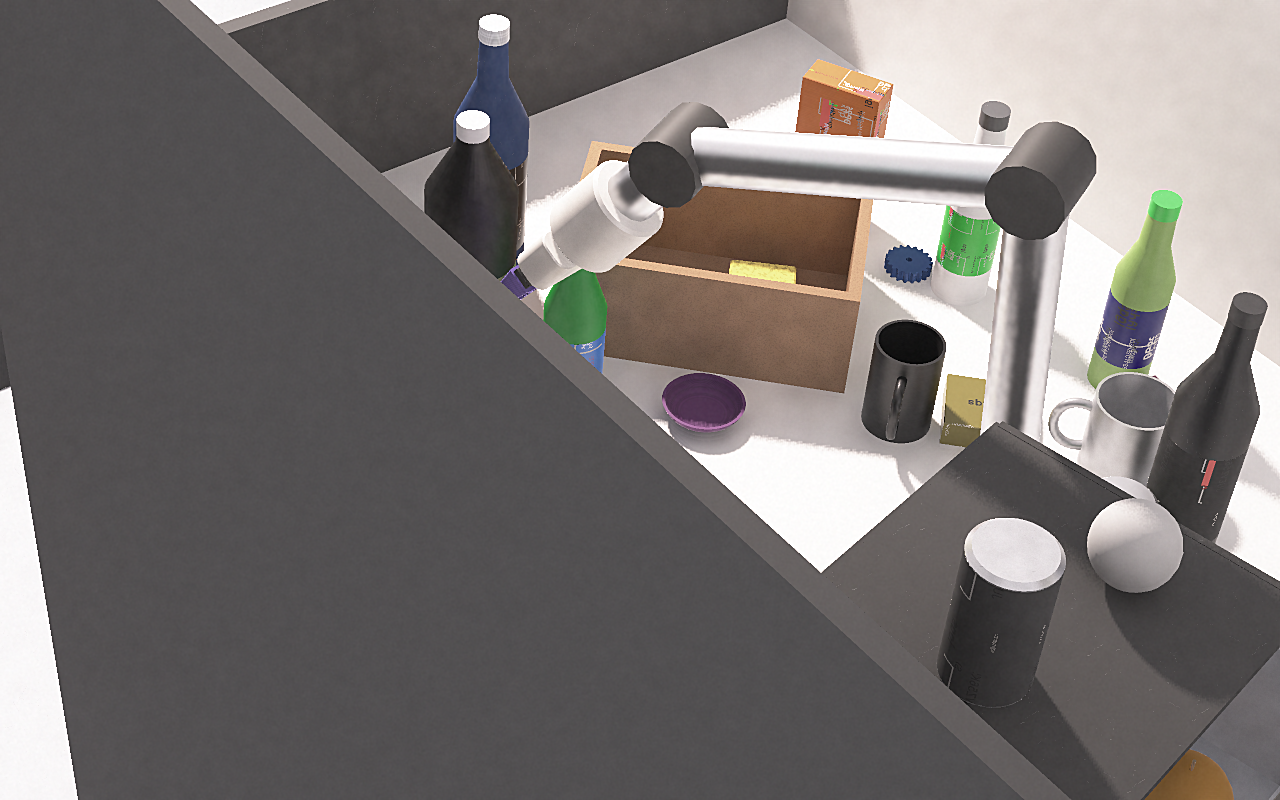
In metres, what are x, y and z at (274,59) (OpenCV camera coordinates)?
(-0.374, -0.348, 2.262)

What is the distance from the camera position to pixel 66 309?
2.069 meters

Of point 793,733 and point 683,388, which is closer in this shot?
point 793,733

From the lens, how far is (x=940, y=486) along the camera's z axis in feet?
5.396

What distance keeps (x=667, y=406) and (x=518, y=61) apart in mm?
525

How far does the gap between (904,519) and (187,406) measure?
2.150 ft

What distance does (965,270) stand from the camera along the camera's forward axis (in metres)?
2.319

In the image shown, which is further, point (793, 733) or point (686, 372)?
point (686, 372)

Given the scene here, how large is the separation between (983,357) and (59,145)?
3.128ft

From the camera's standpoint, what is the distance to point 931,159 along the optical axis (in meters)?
1.658

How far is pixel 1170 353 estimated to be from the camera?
2315mm

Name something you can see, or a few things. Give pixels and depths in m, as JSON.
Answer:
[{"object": "bowl", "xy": [703, 402], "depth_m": 2.202}, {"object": "mug", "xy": [903, 381], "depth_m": 2.117}]

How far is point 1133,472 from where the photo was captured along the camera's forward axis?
6.962 ft

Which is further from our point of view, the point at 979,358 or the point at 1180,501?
the point at 979,358

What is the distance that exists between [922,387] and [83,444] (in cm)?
82.7

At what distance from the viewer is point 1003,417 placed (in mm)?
1747

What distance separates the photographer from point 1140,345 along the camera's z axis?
2.209m

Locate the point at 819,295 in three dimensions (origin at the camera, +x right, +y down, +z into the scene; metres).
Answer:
(0.175, -0.102, 2.155)
